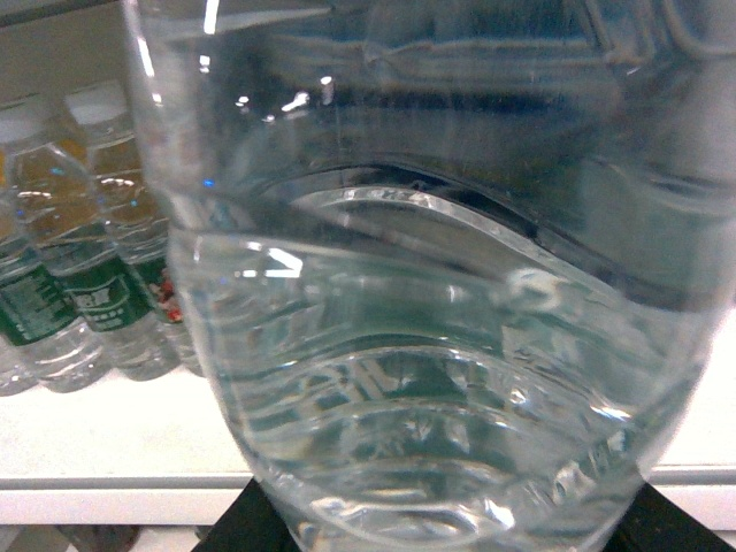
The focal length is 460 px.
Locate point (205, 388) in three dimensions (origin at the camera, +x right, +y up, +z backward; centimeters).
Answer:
(-14.0, -8.5, -37.4)

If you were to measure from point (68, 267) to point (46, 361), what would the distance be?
0.106 meters

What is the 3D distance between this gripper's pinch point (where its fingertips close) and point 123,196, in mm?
273

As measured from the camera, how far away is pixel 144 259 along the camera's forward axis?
1.023 feet

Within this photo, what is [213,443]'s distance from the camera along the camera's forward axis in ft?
1.074

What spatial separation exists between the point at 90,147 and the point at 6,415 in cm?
26.0

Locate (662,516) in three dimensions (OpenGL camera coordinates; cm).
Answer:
(3.9, -3.2, -6.2)

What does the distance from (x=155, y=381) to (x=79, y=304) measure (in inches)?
3.64

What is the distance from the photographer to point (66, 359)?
0.378m

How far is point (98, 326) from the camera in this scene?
348 millimetres

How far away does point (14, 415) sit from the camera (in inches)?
15.26

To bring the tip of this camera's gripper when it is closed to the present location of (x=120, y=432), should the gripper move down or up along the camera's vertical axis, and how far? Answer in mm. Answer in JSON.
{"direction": "down", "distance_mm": 91}

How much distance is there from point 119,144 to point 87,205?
0.054 metres

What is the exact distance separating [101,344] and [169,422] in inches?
4.23

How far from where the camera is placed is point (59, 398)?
39.6cm

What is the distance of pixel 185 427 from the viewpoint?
34.4 centimetres

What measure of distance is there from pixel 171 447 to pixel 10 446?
14.4 centimetres

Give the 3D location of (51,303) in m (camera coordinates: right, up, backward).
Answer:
(-0.253, -0.014, -0.353)

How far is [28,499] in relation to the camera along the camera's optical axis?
0.328m

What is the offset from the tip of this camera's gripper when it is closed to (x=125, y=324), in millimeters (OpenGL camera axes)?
(-204, -8, -252)

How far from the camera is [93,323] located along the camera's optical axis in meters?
0.349
